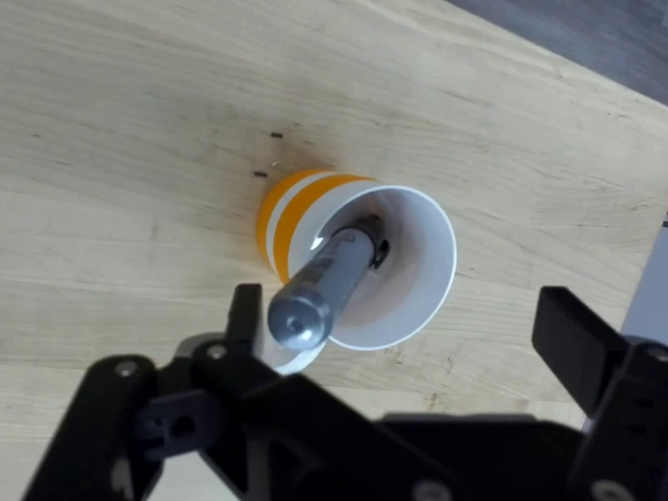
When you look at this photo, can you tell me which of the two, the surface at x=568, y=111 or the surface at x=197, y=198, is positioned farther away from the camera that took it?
The surface at x=568, y=111
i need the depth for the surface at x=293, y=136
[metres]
Around 0.268 metres
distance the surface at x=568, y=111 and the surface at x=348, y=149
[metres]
Around 0.158 metres
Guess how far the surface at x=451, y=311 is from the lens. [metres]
Around 0.344 metres
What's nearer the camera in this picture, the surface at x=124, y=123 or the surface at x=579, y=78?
The surface at x=124, y=123
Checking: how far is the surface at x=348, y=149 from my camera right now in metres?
Around 0.282 metres
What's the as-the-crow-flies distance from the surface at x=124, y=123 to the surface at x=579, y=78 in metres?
Around 0.279 metres
